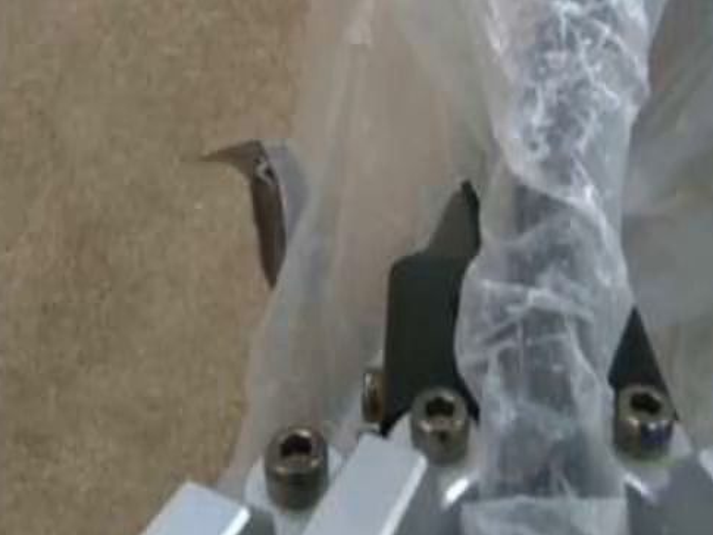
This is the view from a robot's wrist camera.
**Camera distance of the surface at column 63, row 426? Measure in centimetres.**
38.5 centimetres

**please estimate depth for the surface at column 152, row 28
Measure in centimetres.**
45.7 centimetres

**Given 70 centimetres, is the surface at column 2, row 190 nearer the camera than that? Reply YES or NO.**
YES

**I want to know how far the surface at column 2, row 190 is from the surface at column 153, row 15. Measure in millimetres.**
121 millimetres

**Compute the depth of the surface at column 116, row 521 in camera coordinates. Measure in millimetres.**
381 millimetres

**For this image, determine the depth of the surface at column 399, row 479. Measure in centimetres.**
8.8 centimetres

